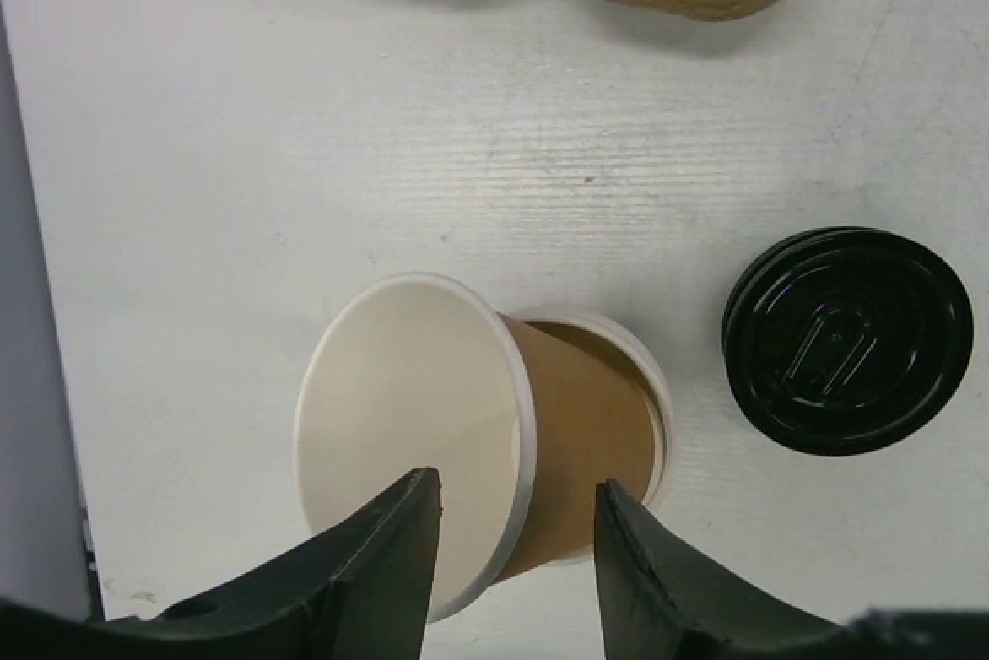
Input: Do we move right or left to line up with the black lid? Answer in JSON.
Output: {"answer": "right"}
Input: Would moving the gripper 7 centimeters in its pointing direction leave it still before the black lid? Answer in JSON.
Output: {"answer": true}
